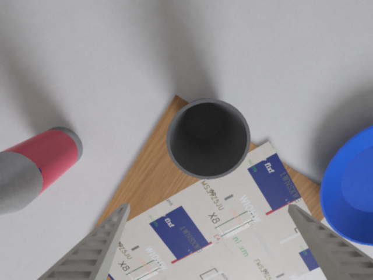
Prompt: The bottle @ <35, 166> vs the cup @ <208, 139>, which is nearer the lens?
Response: the bottle

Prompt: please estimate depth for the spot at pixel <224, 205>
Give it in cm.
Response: about 33.3 centimeters

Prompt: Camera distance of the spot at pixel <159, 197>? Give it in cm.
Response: about 33.1 centimeters

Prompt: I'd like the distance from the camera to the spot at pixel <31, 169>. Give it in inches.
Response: about 8.5 inches

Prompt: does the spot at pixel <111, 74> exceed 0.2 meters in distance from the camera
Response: yes

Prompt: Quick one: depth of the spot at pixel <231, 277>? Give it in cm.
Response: about 36.8 centimeters

